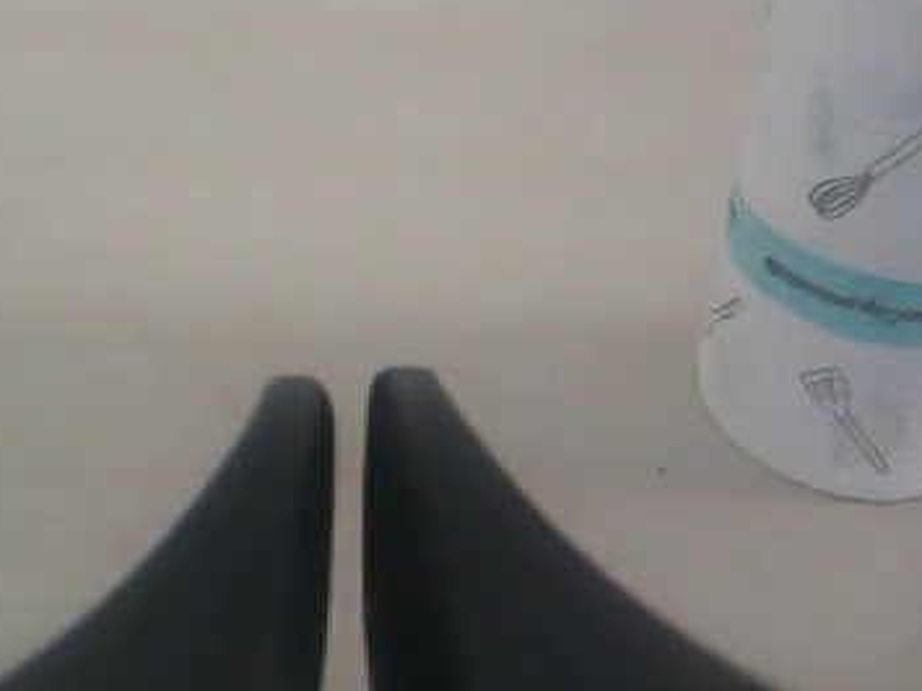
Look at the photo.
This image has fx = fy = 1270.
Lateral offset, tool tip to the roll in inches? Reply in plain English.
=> That's 5.2 inches to the right.
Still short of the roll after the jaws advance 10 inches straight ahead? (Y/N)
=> N
